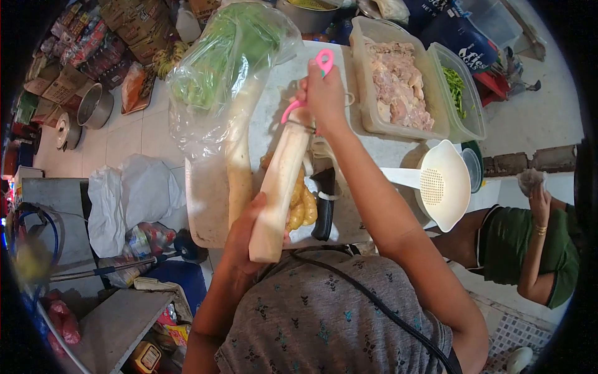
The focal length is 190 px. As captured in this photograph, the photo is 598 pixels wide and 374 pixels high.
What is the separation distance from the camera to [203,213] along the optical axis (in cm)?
31.9

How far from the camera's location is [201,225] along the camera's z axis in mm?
316

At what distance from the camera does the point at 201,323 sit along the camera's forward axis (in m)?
0.216

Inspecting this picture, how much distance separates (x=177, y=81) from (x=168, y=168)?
90.7cm

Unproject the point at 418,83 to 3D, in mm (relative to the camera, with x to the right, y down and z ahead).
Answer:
(313, -266, 367)

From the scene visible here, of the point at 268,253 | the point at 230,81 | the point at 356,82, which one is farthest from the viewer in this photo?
the point at 356,82

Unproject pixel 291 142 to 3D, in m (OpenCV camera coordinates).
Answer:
(-0.007, -0.062, 0.262)

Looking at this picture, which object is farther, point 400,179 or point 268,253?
point 400,179

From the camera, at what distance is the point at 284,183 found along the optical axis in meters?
0.242

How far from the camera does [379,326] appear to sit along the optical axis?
0.120 meters

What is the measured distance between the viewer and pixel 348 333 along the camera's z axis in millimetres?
125

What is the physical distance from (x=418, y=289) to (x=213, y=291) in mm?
256

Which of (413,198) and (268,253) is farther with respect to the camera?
(413,198)

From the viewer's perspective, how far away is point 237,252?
216 millimetres

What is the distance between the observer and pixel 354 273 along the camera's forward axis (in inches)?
7.21

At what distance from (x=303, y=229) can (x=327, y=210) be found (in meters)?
0.056

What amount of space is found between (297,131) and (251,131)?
0.379ft

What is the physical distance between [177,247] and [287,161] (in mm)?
998

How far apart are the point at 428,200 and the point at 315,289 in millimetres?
370

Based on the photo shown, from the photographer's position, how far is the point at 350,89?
15.13 inches

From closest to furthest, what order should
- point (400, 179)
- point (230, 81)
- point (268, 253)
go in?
1. point (268, 253)
2. point (230, 81)
3. point (400, 179)

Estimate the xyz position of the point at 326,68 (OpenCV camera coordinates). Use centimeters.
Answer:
(4.3, -17.3, 23.8)

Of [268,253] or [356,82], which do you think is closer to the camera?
[268,253]
